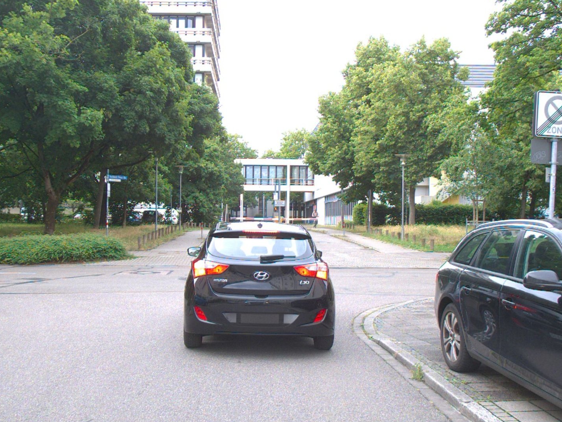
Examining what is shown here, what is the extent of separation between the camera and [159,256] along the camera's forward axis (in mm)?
23588

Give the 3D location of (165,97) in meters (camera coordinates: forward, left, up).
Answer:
(26.31, 4.81, 4.51)

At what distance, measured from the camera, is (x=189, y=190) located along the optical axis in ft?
177

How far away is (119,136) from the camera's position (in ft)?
98.2

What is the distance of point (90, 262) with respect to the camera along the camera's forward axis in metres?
21.2

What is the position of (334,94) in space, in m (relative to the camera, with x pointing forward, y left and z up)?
(50.82, -4.21, 8.88)

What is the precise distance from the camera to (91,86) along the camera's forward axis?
25082 mm

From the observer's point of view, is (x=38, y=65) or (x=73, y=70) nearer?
(x=38, y=65)

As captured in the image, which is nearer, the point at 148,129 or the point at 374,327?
the point at 374,327

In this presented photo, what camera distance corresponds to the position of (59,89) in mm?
23896

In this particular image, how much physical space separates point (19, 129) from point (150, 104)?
5.32m

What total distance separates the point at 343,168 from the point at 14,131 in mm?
25829

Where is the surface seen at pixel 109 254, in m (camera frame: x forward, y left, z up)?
(21.98, 6.03, -1.46)

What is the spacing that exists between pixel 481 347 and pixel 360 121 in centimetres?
3633

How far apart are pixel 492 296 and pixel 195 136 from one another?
29.1m

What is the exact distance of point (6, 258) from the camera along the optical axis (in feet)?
66.9

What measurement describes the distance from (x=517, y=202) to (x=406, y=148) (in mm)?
14295

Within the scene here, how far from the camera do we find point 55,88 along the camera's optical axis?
936 inches

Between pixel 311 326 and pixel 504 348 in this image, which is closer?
pixel 504 348

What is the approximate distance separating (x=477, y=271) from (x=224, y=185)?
56239 millimetres

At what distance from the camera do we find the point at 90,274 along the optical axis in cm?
1716

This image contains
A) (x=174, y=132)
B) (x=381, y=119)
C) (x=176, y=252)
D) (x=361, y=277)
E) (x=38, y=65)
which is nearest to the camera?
(x=361, y=277)

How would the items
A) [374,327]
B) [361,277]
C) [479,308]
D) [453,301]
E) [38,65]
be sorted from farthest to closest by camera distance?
[38,65]
[361,277]
[374,327]
[453,301]
[479,308]
